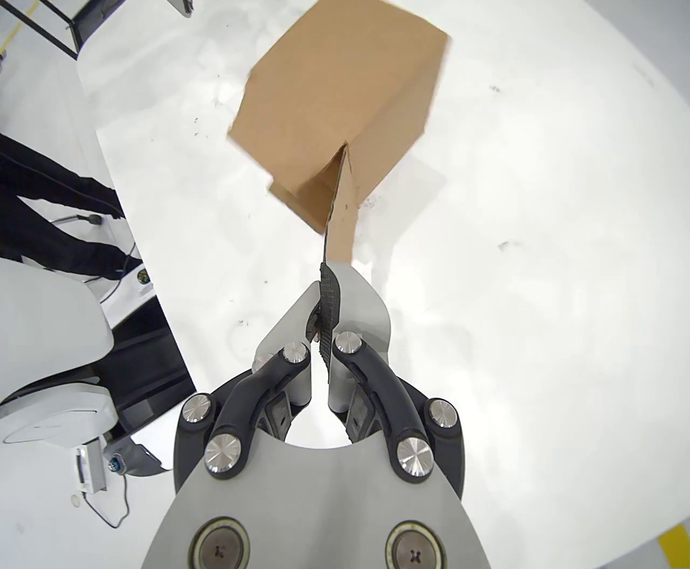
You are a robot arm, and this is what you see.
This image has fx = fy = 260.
measured depth of point (76, 118):
1.277 meters
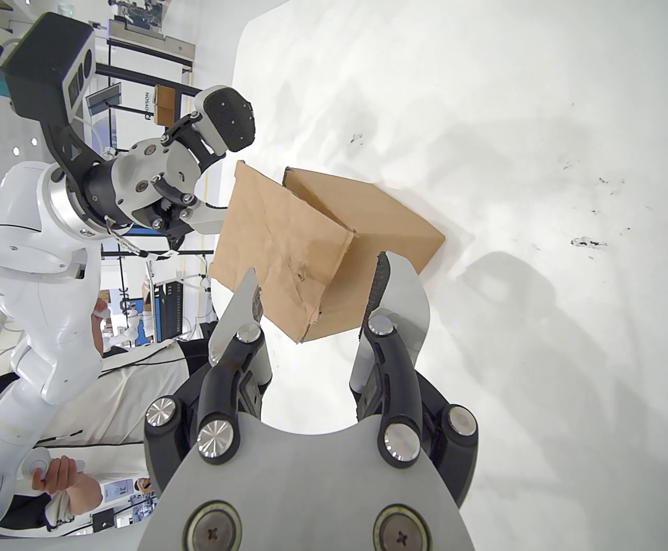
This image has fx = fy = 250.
measured depth of point (373, 398):
0.076 meters
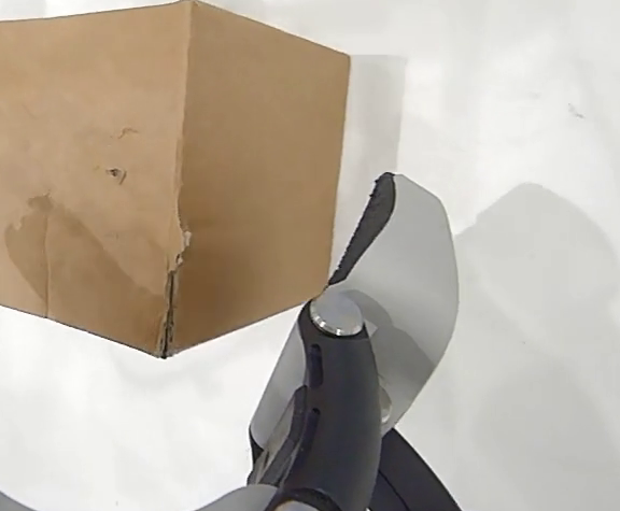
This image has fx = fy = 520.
measured depth of point (140, 89):
0.101 meters
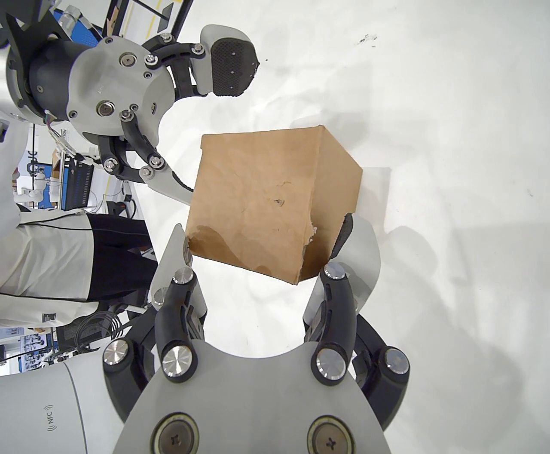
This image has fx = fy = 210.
measured depth of point (75, 67):
0.127 meters
